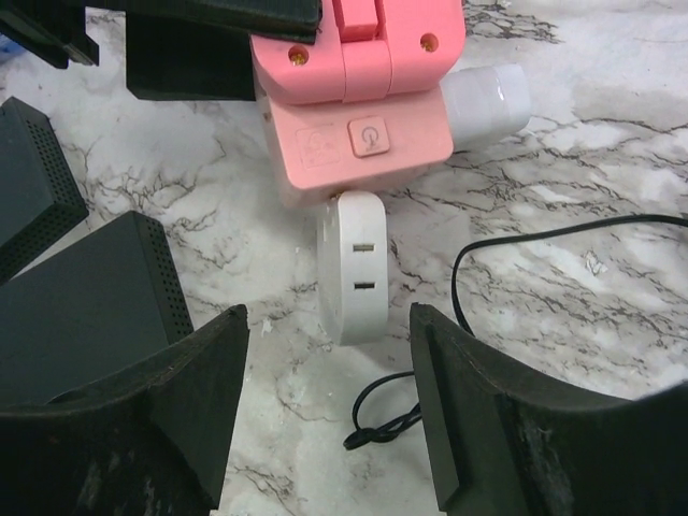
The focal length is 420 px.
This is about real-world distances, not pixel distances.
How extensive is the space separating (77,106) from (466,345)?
32.7 cm

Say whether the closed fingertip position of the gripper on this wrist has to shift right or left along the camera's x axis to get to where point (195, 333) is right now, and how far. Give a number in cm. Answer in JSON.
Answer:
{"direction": "left", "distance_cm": 3.6}

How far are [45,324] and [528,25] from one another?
31.2cm

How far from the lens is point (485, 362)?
9.1 cm

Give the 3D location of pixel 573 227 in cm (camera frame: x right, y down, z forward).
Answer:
(10.4, -1.5, 19.2)

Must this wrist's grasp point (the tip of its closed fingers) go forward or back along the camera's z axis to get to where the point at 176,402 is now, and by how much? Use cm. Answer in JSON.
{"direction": "back", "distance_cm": 6.1}

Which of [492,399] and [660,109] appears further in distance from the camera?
[660,109]

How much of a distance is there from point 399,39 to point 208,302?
0.173 metres

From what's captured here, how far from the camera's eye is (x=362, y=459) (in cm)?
19.7

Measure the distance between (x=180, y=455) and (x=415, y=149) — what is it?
110 millimetres

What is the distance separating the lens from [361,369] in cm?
20.6

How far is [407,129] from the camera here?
13.9cm

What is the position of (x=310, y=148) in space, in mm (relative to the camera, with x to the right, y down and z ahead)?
(-12, -35, 133)

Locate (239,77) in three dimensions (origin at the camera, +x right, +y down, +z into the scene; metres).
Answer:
(-0.049, -0.082, 0.188)

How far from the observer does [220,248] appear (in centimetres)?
24.2

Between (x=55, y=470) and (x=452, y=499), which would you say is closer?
(x=55, y=470)

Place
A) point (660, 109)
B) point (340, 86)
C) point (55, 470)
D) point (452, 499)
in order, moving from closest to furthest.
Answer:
point (55, 470) → point (452, 499) → point (340, 86) → point (660, 109)

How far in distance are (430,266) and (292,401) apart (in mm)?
97

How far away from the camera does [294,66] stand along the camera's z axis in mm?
117

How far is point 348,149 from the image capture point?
0.446 feet

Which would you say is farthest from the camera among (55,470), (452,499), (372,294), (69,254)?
(69,254)

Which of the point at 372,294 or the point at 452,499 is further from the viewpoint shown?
the point at 372,294

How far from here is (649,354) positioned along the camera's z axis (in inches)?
6.87

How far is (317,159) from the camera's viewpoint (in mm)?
134

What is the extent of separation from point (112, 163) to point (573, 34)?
0.936 feet

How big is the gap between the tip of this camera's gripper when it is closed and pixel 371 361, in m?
0.066

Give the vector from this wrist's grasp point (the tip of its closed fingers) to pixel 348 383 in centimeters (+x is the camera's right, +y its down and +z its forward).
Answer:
(0.7, 4.0, 5.7)
